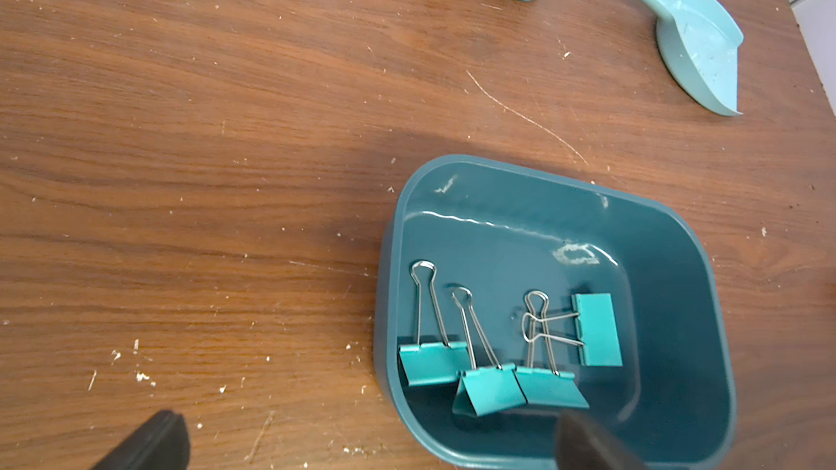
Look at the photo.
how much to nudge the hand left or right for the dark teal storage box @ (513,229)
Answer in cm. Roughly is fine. 12 right
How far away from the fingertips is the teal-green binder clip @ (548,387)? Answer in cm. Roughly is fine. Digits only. 24
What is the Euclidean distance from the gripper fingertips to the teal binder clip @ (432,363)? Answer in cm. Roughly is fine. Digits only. 18
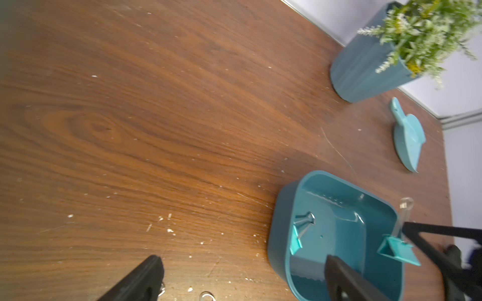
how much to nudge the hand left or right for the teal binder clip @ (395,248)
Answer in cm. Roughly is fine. 21 right
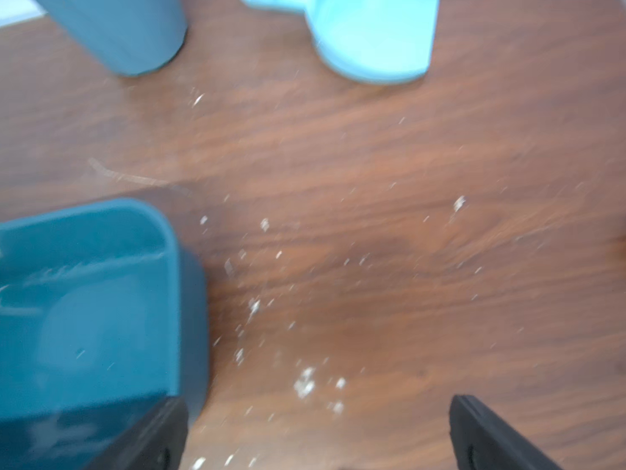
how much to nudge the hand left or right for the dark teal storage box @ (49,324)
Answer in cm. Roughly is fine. 23 left
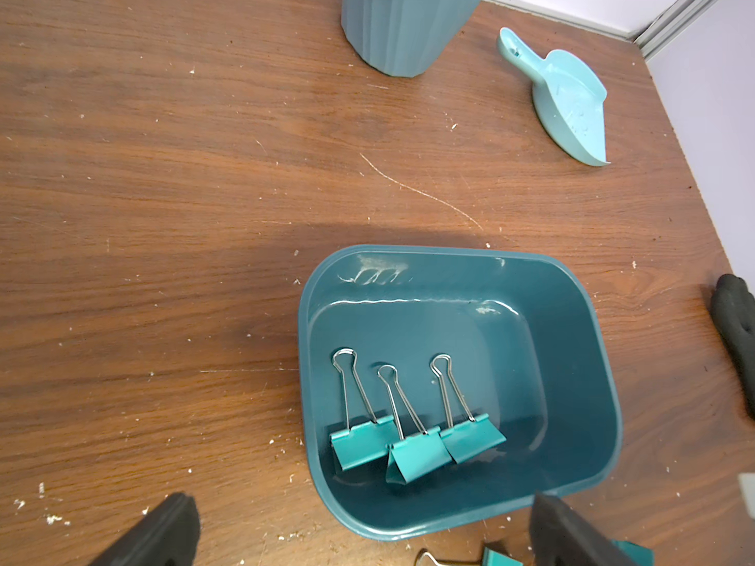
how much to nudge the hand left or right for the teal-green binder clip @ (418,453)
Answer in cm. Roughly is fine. 4 right
